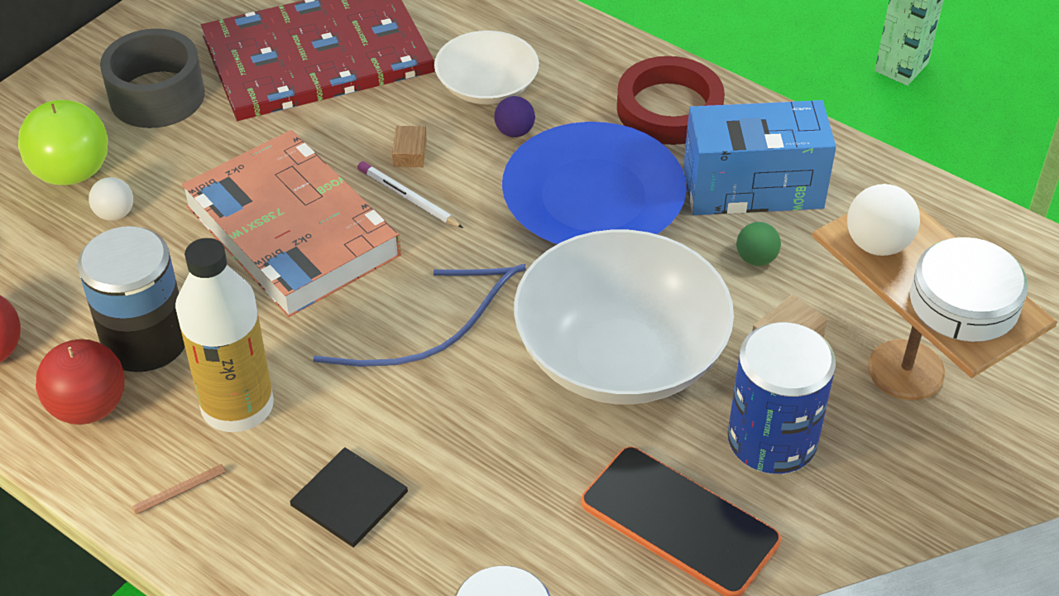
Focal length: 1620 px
* **which farther the can at [968, 290] or the ball at [759, 243]:** The ball
* **the bowl at [486, 66] camera range:** 1.6 m
* **straight-line distance the can at [968, 290] to the pencil at [408, 194]:** 0.5 m
* **distance from camera to the pencil at [408, 194]:** 1.5 m
* **estimated depth of point [951, 279]:** 1.2 m
